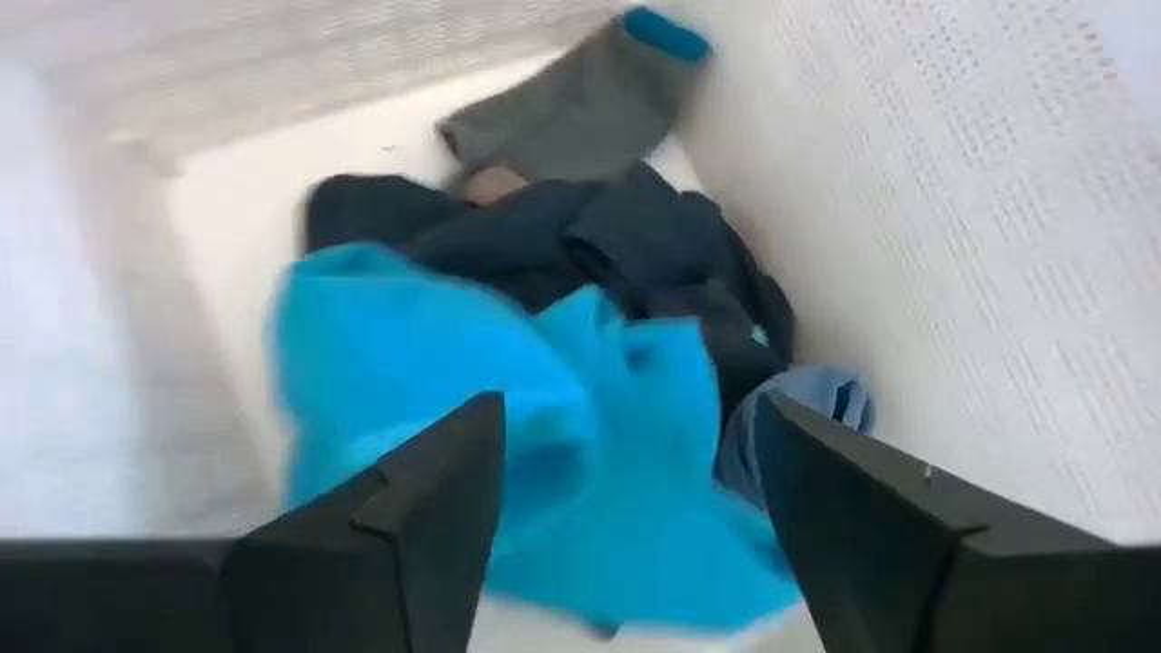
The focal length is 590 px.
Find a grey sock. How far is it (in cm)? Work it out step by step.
Position in the image: (581, 100)
Edge pixels: (455, 191), (708, 42)
Size in pixels = sqrt((708 - 455)^2 + (191 - 42)^2) = 294 px
Actual size: about 14.2 cm
Distance from the camera = focal length * actual size / size in pixels = 590 * 14.2 / 294 = 28.5 cm
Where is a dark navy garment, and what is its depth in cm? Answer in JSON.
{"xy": [599, 245], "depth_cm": 23.4}
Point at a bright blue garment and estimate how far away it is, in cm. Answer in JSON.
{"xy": [418, 354], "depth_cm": 14.9}
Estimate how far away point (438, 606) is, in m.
0.071
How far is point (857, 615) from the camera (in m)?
0.075
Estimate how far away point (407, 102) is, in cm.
30.1
